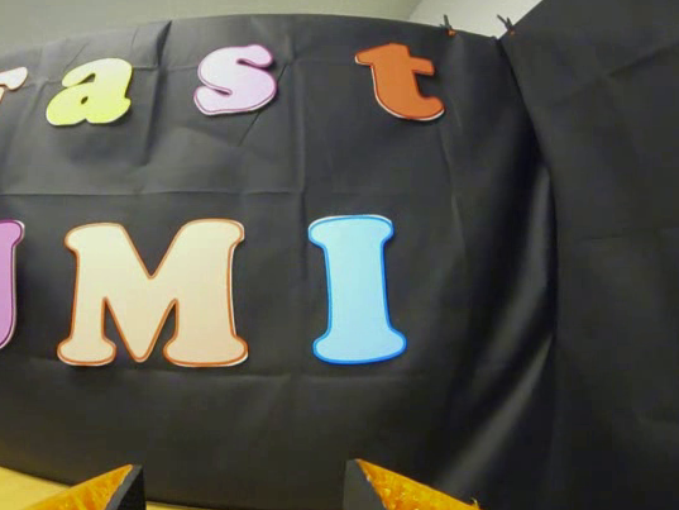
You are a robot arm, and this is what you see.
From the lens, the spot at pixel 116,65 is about 83.3 cm away.
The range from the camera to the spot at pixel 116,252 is 68.9 cm.
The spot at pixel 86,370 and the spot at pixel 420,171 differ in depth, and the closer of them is the spot at pixel 86,370.
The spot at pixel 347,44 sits 92.9 cm from the camera.
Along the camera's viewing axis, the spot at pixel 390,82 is 90.4 cm out.
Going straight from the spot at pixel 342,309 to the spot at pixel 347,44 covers 75.8 cm.
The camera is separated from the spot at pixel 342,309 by 73.5 cm.
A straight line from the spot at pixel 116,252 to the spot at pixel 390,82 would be 75.9 cm long.
